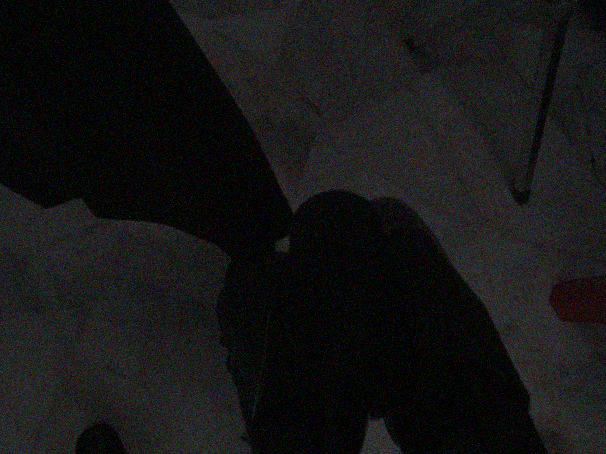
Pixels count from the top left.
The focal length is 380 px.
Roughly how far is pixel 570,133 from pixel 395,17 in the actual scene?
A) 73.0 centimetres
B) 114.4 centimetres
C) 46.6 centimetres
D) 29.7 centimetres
C
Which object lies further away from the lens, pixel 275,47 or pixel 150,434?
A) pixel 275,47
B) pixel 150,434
A
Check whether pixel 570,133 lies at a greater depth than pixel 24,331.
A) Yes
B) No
A
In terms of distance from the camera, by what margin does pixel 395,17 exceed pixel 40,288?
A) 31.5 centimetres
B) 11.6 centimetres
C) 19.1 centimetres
C
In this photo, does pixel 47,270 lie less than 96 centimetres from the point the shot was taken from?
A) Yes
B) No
A
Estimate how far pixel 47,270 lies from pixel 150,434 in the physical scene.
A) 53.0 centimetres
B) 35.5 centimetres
B
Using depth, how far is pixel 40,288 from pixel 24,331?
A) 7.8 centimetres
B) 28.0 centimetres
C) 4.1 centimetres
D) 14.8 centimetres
A
